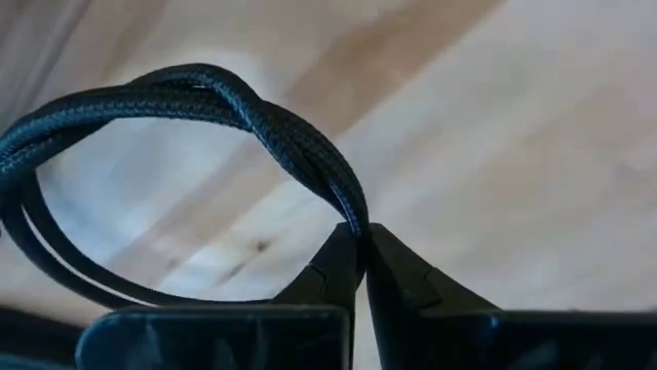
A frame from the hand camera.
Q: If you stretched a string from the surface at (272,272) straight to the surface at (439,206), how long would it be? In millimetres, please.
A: 80
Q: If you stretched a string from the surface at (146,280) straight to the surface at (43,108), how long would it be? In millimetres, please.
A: 93
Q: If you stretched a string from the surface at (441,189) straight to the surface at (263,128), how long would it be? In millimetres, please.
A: 75
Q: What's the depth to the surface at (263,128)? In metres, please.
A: 0.080
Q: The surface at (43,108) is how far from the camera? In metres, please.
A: 0.086
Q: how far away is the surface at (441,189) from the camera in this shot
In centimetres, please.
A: 12.5
